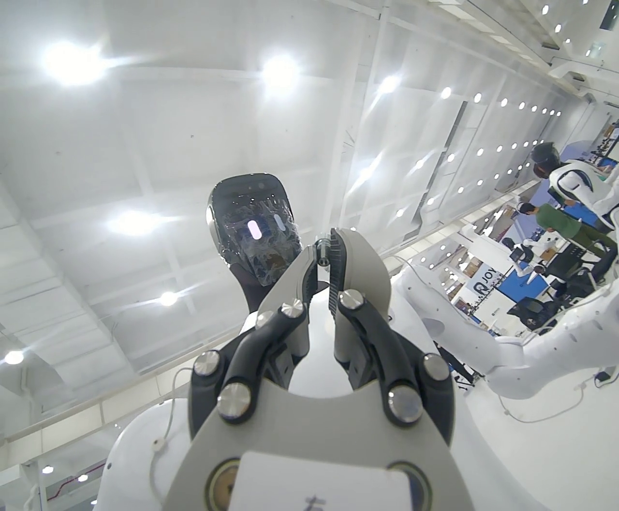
Q1. Camera-to-point at 417,143 range?
A1. 429 centimetres

Q2. What depth does the camera see the point at 383,220 at?
A2. 512 centimetres

Q3. How far away does the point at 95,147 sit from the point where this was shot?
A3. 190 centimetres

